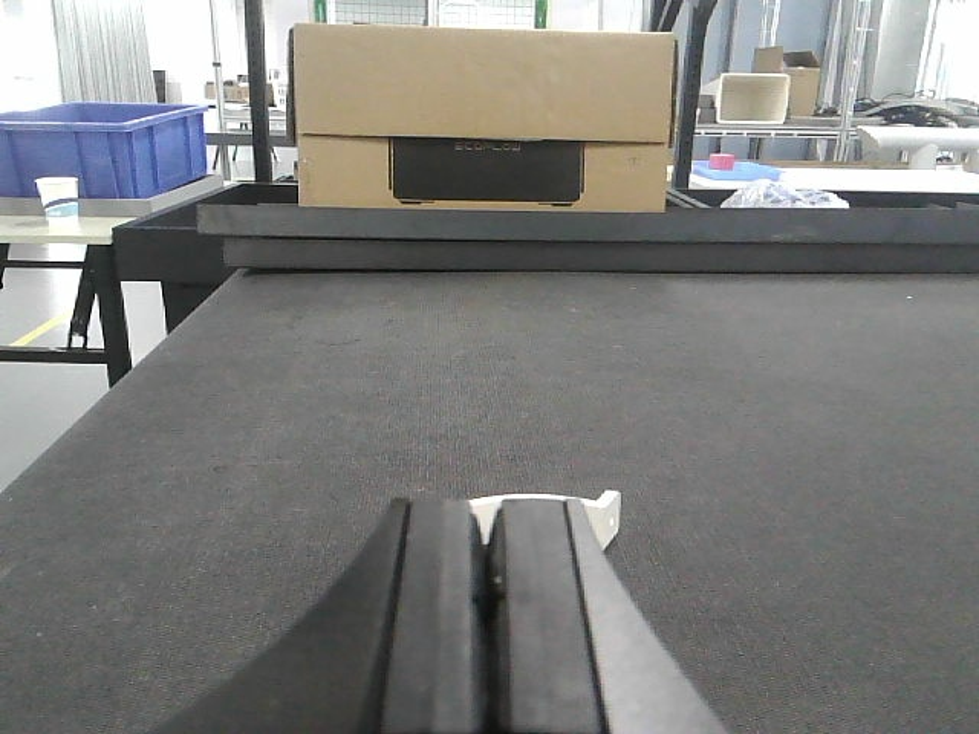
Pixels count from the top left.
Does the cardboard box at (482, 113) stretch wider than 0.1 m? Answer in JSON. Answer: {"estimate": true}
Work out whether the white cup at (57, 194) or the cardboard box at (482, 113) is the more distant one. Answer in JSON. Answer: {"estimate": "white cup"}
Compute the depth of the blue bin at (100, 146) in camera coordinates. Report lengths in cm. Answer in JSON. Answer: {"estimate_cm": 138.8}
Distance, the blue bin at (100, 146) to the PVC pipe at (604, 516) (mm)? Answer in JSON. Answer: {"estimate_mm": 1314}
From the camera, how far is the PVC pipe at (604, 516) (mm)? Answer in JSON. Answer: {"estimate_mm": 397}
